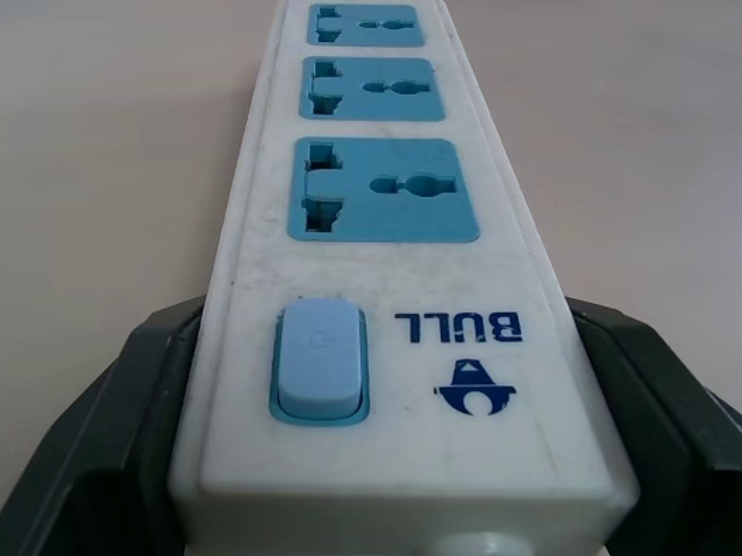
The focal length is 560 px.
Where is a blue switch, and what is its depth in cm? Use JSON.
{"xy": [318, 379], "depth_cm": 6.9}
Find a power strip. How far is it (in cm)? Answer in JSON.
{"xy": [397, 421], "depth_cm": 6.9}
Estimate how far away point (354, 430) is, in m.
0.068
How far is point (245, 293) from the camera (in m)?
0.084
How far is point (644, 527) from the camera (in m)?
0.062
